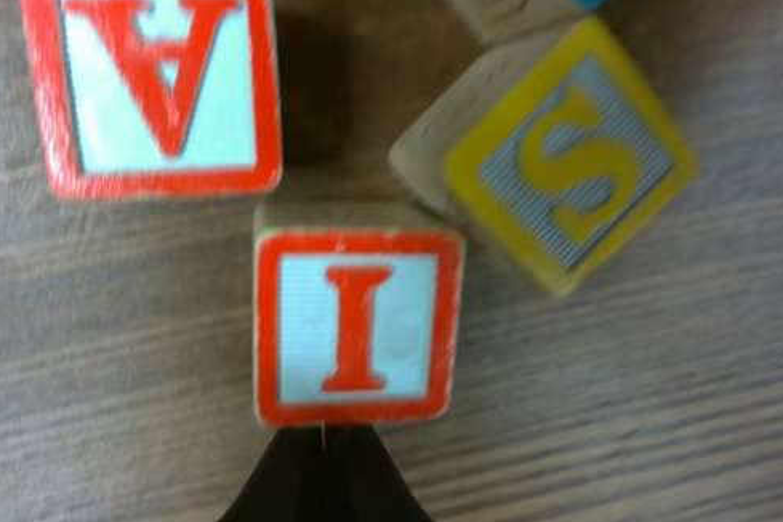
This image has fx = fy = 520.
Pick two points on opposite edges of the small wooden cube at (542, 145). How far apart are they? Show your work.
True size ~ 3.9 cm
Edges: (471, 68), (628, 237)
Size in the image = sqrt((628 - 471)**2 + (237 - 68)**2) = 231 px
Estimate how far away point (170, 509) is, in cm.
11.3
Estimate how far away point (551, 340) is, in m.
0.115
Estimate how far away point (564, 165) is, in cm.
7.4
